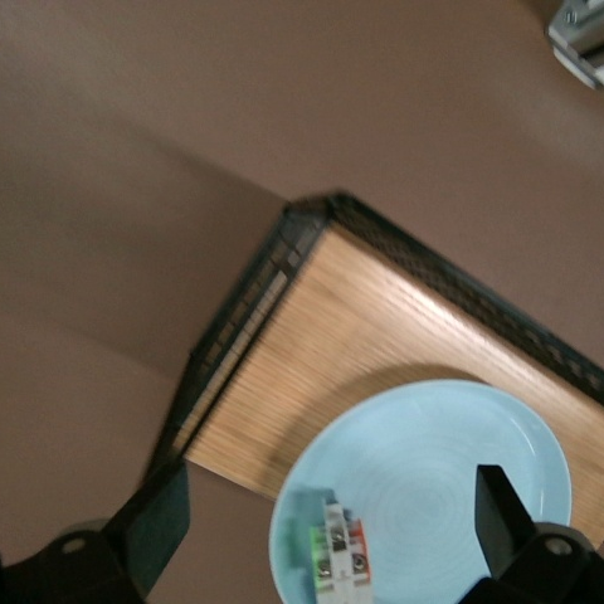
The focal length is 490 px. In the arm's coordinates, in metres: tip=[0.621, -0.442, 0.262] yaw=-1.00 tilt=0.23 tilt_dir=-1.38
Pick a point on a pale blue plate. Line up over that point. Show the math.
Pale blue plate: pixel (459, 441)
Where the gripper would land: (301, 386)
Offset right in the image ~ 0.092 m
Offset up in the image ~ -0.041 m
Image right, in the arm's axes = (cos(yaw), sin(yaw)) = (cos(-1.00), sin(-1.00)) = (0.540, -0.841)
Image up, in the arm's axes = (-sin(yaw), cos(yaw)) = (0.841, 0.540)
Move = offset right * image right + offset up * image up = 0.092 * (0.540, -0.841) + (-0.041) * (0.841, 0.540) = (0.015, -0.100) m
Target = tip + move = (0.621, -0.442) + (0.015, -0.100) = (0.636, -0.542) m
Distance to move = sqrt(0.015**2 + (-0.100)**2) = 0.101 m
Already lined up (within 0.02 m)? 0.101 >= 0.02, so no
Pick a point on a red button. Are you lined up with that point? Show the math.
Red button: pixel (340, 555)
Where the gripper would land: (301, 386)
Offset right in the image ~ 0.014 m
Offset up in the image ~ -0.089 m
Image right, in the arm's axes = (cos(yaw), sin(yaw)) = (cos(-1.00), sin(-1.00)) = (0.540, -0.841)
Image up, in the arm's axes = (-sin(yaw), cos(yaw)) = (0.841, 0.540)
Move = offset right * image right + offset up * image up = 0.014 * (0.540, -0.841) + (-0.089) * (0.841, 0.540) = (-0.067, -0.060) m
Target = tip + move = (0.621, -0.442) + (-0.067, -0.060) = (0.554, -0.502) m
Distance to move = sqrt((-0.067)**2 + (-0.060)**2) = 0.090 m
Lined up (within 0.02 m)? 0.090 >= 0.02, so no
